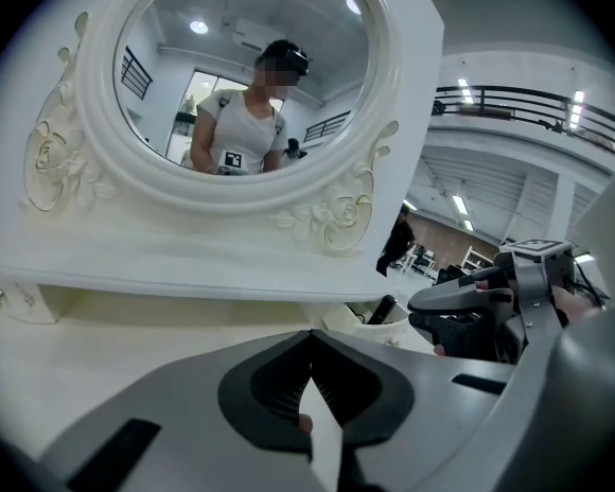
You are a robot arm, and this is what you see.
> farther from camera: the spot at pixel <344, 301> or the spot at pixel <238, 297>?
In terms of distance to the camera, between the spot at pixel <344, 301> and the spot at pixel <238, 297> the larger belongs to the spot at pixel <344, 301>.
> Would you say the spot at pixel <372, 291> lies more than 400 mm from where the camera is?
no
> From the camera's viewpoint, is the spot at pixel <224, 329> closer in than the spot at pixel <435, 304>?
no
